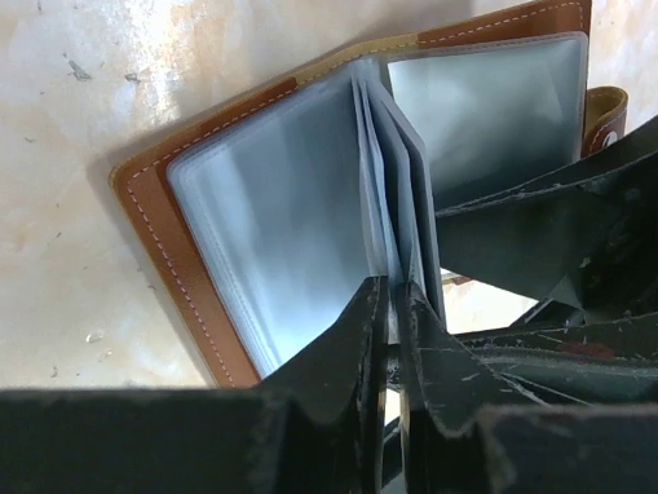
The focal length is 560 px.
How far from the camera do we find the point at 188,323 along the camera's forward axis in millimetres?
167

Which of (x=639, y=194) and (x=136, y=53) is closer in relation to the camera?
(x=136, y=53)

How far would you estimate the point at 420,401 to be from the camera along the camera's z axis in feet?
0.235

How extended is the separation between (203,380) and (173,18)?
10.7 cm

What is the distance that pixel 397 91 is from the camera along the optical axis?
0.176 m

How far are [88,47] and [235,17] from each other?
3.7cm

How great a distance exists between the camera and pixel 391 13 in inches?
6.85

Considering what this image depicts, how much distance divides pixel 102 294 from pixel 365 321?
0.252 feet

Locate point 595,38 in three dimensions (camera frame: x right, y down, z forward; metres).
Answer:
(0.128, -0.100, 0.252)

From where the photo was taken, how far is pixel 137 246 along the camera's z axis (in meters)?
0.152

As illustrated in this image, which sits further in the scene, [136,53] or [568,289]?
[568,289]

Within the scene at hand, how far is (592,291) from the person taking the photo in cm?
19.6

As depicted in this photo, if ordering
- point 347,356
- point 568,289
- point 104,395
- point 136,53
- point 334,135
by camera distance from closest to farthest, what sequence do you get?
point 104,395
point 347,356
point 136,53
point 334,135
point 568,289

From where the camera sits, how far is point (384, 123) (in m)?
0.152

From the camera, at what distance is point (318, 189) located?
0.170 meters

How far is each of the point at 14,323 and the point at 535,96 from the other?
0.159 m

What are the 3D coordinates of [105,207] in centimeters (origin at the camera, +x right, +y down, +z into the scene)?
(-5.4, -1.0, 14.3)

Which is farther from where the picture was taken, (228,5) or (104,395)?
(228,5)

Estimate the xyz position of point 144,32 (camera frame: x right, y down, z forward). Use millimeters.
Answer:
(-43, -50, 133)

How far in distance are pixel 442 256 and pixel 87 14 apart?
0.421 feet

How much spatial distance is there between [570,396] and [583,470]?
11.9cm

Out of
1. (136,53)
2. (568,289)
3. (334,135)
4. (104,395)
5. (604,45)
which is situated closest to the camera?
(104,395)

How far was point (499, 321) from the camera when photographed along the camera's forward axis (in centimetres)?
28.6
